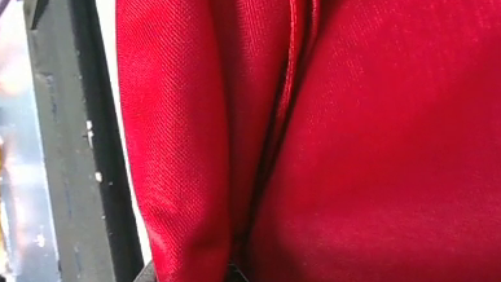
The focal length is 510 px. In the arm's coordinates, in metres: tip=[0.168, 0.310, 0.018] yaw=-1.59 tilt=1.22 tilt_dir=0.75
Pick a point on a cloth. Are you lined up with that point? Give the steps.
Cloth: at (364, 76)
Going straight down, the gripper lands at: (230, 261)
Offset right in the image ~ 0.053 m
Offset up in the image ~ 0.050 m
Image right, in the arm's axes = (cos(yaw), sin(yaw)) = (cos(-1.59), sin(-1.59)) = (-0.019, -1.000)
Image up, in the arm's axes = (-sin(yaw), cos(yaw)) = (1.000, -0.019)
Move = offset right * image right + offset up * image up = 0.053 * (-0.019, -1.000) + 0.050 * (1.000, -0.019) = (0.049, -0.054) m
New position = tip + move = (0.168, 0.310) + (0.049, -0.054) = (0.217, 0.256) m
Length of the move = sqrt(0.049**2 + (-0.054)**2) = 0.073 m
Lined up (within 0.02 m)? 0.073 >= 0.02, so no
